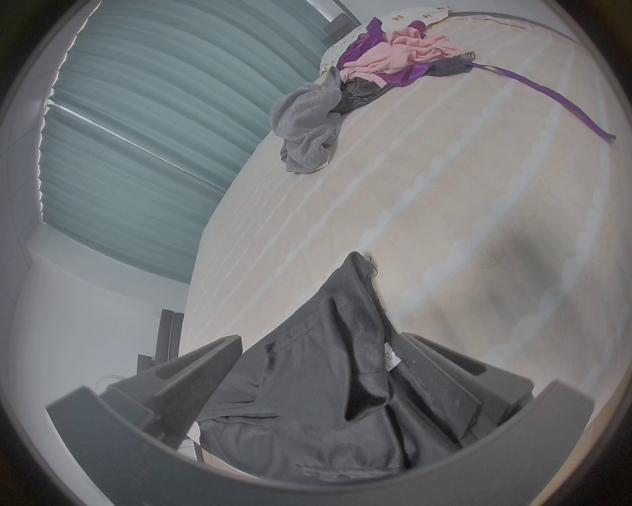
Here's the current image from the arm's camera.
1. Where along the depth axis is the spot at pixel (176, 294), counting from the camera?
204.1 centimetres.
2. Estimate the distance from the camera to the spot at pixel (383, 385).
10.1 centimetres.
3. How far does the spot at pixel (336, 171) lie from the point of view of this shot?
26.0 centimetres.
